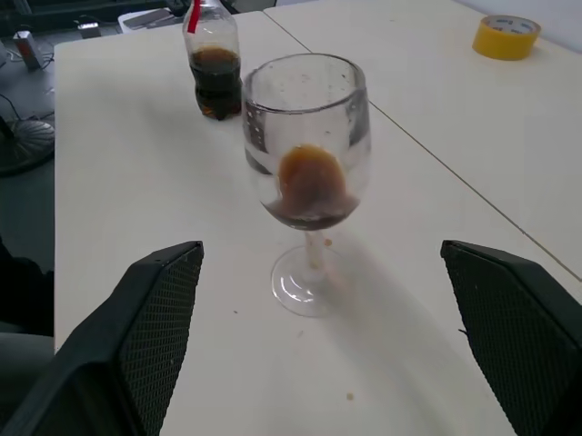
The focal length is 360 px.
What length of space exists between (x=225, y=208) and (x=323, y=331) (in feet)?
0.481

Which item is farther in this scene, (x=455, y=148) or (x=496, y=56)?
(x=496, y=56)

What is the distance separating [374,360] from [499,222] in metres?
0.178

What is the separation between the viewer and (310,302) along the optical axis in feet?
0.865

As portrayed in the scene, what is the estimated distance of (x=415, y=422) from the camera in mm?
210

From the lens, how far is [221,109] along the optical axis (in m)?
0.421

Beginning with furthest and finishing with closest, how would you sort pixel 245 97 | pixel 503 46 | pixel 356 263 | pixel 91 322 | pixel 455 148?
1. pixel 503 46
2. pixel 455 148
3. pixel 356 263
4. pixel 245 97
5. pixel 91 322

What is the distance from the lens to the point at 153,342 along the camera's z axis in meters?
0.067

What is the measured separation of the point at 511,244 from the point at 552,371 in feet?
0.906

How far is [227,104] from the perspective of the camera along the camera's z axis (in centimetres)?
42.0

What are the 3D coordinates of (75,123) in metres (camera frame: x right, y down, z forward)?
(-0.261, -0.117, 0.437)

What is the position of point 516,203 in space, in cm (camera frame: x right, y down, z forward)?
(21.6, -1.3, 33.2)

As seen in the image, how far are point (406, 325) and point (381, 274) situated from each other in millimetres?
43

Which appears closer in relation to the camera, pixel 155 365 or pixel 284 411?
pixel 155 365

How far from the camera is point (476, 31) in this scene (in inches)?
23.06

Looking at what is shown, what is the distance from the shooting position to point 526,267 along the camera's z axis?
2.90 inches

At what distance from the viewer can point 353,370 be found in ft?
0.758

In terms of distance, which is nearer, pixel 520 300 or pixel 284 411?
pixel 520 300

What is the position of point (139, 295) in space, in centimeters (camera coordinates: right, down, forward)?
(-2.7, 1.5, 6.6)

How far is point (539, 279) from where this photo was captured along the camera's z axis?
7.0cm

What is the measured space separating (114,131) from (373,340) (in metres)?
0.374

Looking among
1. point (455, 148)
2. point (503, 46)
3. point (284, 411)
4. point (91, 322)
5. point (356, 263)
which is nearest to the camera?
point (91, 322)

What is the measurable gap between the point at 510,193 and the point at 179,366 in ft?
1.182
